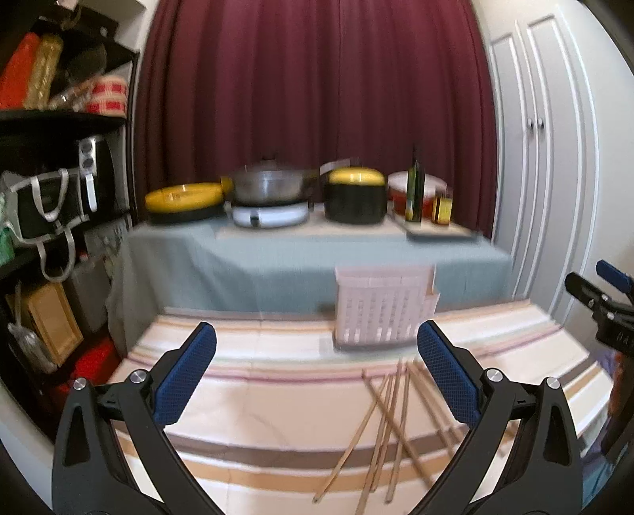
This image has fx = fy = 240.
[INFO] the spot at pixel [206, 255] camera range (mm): 616
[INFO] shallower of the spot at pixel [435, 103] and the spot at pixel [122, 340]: spot at pixel [122, 340]
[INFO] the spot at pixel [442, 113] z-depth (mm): 922
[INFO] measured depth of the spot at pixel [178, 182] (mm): 1008
